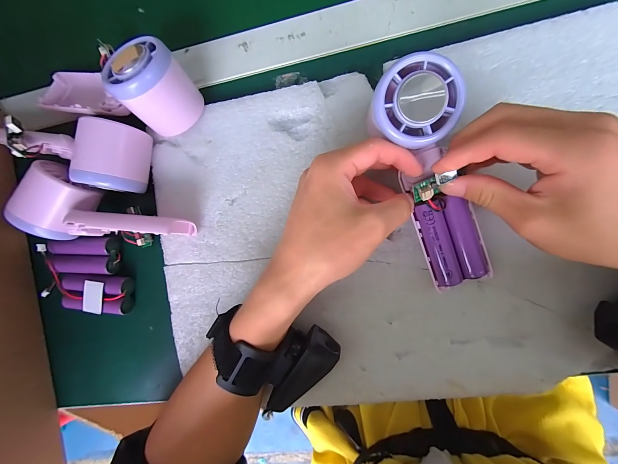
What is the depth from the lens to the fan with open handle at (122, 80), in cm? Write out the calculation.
Edges: (53, 77), (203, 113)
Physical span parallel to the image plane ~ 14.0 cm
Apparent span = sqrt((203 - 53)**2 + (113 - 77)**2) = 154 px
Focal length ~ 270 px
Distance = focal length * physical span / apparent span = 270 * 14.0 / 154 = 24.5 cm
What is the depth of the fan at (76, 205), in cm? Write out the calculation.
Edges: (32, 163), (194, 235)
Physical span parallel to the image plane ~ 15.7 cm
Apparent span = sqrt((194 - 32)**2 + (235 - 163)**2) = 177 px
Distance = focal length * physical span / apparent span = 270 * 15.7 / 177 = 23.9 cm
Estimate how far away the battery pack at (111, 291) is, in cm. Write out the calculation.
Edges: (60, 285), (134, 288)
Physical span parallel to the image plane ~ 7.3 cm
Apparent span = sqrt((134 - 60)**2 + (288 - 285)**2) = 74 px
Distance = focal length * physical span / apparent span = 270 * 7.3 / 74 = 26.6 cm
